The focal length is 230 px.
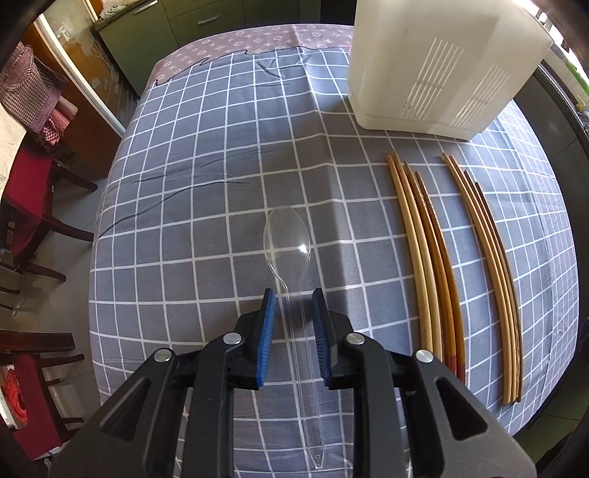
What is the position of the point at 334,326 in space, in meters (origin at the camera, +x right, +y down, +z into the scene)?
(0.017, 0.035, 0.088)

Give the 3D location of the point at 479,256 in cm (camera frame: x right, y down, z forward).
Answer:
(14.4, 1.2, 13.0)

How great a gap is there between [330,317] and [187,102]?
0.747ft

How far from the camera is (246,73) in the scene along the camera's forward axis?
7.29 inches

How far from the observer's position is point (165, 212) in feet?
0.480

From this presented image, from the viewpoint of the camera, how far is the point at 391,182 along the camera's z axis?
14.6 centimetres

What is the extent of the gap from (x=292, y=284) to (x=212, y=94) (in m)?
0.193

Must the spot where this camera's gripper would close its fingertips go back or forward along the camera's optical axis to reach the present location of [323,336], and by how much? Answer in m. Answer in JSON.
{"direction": "back", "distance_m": 0.048}

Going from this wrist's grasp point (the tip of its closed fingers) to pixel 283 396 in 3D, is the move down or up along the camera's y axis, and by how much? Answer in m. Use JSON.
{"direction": "down", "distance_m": 0.059}

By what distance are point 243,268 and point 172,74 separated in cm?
26.4

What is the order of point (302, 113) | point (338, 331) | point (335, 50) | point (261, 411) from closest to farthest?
point (338, 331) → point (261, 411) → point (302, 113) → point (335, 50)

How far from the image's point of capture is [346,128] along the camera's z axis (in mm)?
159

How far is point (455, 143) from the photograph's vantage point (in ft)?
0.514

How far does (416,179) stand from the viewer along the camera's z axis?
0.483ft

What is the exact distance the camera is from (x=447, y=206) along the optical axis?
141 millimetres

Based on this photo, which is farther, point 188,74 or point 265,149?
point 188,74

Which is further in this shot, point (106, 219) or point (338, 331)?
point (106, 219)

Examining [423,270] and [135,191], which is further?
[135,191]

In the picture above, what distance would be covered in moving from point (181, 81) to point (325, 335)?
0.936 feet

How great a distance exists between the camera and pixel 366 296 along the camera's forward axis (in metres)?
0.128

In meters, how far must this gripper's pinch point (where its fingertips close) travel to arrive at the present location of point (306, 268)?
0.021

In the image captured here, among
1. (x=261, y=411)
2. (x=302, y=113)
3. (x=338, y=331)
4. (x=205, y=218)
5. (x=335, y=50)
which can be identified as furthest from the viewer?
(x=335, y=50)

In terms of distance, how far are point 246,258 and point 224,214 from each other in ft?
0.110

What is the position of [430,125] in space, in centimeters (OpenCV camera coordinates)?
(11.5, -9.6, 14.5)

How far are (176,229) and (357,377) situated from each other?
5.48 inches

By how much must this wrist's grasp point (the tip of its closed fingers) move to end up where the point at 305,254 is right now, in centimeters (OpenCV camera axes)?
(0.8, -2.7, 0.5)

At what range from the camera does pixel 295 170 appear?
150mm
